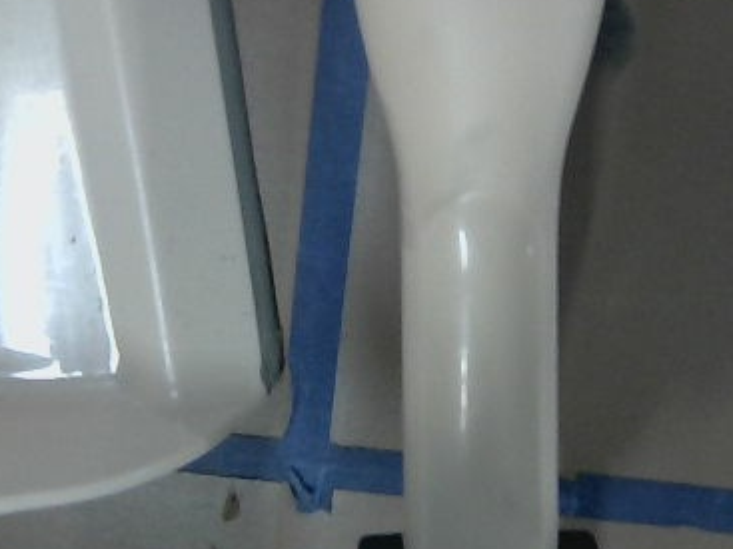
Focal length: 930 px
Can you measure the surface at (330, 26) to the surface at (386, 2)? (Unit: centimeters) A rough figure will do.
~5 cm
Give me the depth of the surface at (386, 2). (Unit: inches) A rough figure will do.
~5 in
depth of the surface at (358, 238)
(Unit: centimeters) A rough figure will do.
~18 cm
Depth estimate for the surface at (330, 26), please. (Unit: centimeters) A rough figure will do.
~17 cm
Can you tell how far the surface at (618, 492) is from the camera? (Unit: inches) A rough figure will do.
~7 in
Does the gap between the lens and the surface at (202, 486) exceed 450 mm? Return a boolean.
false
